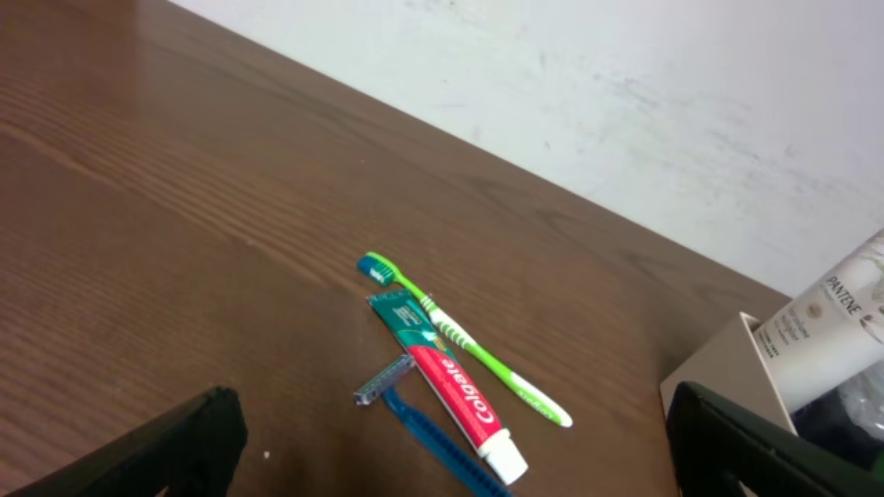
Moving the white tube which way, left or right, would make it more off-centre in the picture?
right
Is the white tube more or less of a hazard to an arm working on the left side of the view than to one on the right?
less
